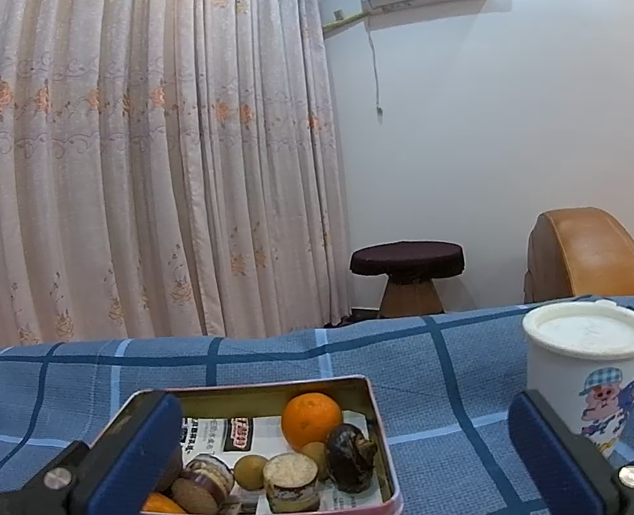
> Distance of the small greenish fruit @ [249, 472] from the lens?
0.230 meters or so.
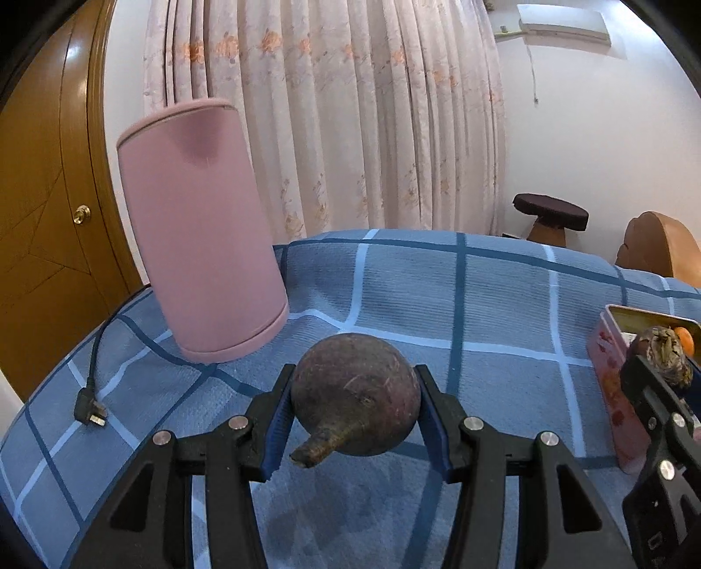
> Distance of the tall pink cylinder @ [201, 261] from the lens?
0.188 meters or so.
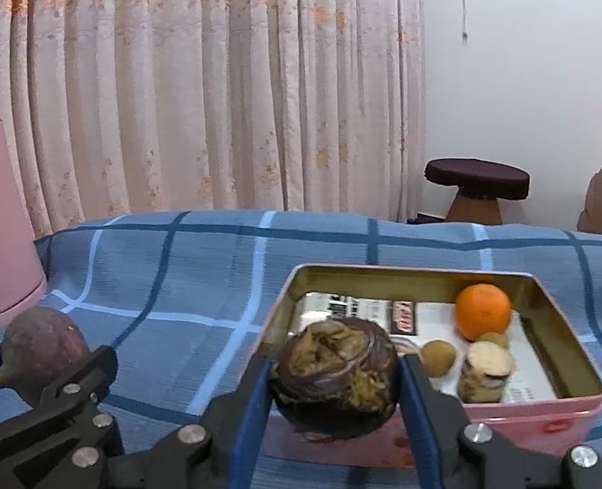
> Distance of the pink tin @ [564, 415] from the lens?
0.132 meters or so.
